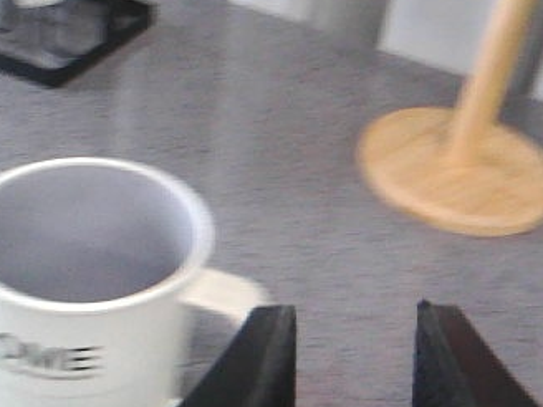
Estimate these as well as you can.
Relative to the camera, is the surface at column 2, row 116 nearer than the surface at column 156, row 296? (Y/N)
N
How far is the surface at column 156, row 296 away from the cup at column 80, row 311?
about 0.024 m
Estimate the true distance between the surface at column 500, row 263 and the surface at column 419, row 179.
about 0.074 m
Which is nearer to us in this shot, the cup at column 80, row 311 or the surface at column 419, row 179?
the cup at column 80, row 311
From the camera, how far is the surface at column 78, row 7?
about 0.626 m
